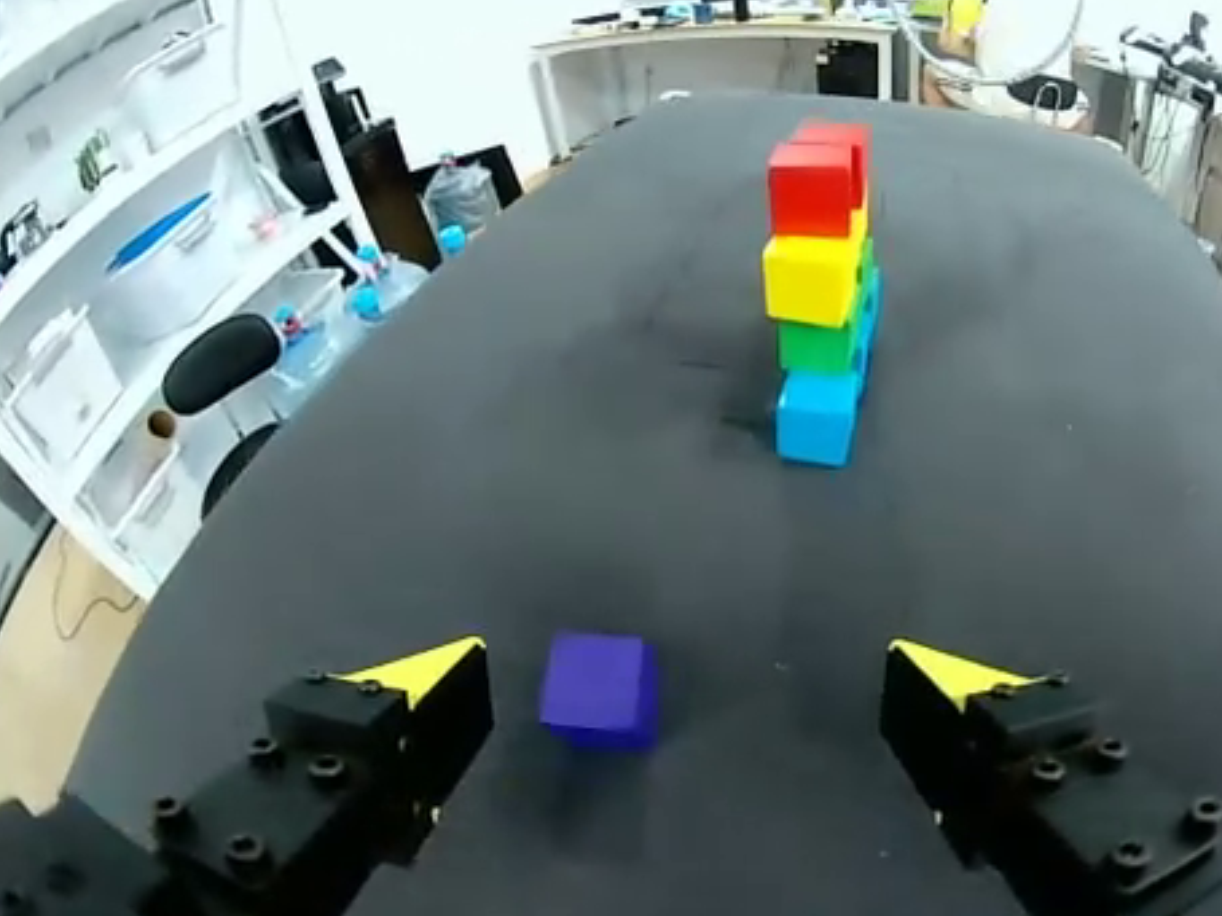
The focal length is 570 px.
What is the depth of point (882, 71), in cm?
190.2
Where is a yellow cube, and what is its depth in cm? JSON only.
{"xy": [809, 269], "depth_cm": 19.8}
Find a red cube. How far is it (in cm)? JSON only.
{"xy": [815, 194], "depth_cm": 19.4}
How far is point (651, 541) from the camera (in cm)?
22.8
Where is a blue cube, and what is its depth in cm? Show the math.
Position in the image: (815, 404)
Edges: (808, 463), (823, 373)
Apparent span = √((823 - 808)² + (463 - 373)²) = 91 px
Real span ≈ 3.9 cm
Distance from the camera = focal length · real span / apparent span = 570 · 3.9 / 91 = 24.4 cm
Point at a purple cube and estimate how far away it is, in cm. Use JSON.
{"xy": [600, 678], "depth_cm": 15.9}
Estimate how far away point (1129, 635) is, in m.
0.16
